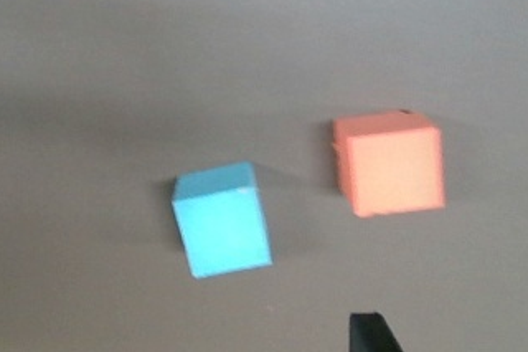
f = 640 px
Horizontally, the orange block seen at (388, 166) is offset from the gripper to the right.
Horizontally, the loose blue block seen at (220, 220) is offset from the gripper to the right.
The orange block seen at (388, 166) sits 45 cm from the camera.
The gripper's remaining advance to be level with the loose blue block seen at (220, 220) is 29 cm.
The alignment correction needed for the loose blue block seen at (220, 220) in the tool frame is 2 cm to the right and 7 cm down.
